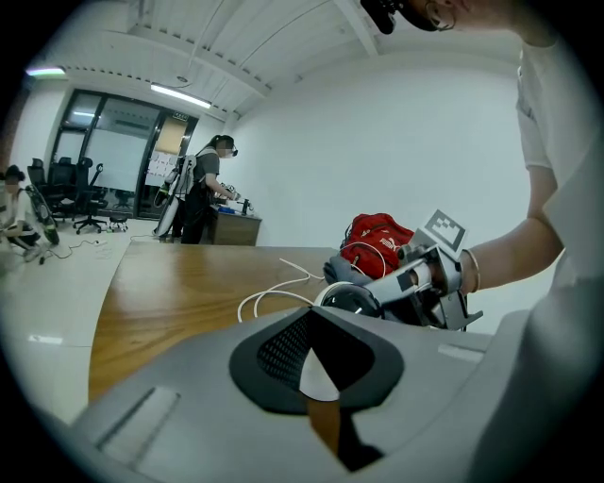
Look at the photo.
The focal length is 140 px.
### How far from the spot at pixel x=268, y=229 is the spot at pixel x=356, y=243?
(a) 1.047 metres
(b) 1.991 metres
a

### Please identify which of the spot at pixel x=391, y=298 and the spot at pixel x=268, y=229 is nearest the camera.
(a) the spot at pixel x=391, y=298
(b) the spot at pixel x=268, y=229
a

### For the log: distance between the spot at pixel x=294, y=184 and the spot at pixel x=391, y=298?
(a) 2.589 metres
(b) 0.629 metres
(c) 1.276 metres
c

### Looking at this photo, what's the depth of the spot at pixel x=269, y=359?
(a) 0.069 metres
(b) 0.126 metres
a

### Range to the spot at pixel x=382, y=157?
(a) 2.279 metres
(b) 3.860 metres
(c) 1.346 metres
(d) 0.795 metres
d

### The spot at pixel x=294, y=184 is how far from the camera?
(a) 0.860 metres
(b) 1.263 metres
b

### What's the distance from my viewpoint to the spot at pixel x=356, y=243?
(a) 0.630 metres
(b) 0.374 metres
a

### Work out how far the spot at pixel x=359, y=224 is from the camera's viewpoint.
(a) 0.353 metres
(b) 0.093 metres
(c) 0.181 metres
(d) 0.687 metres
d

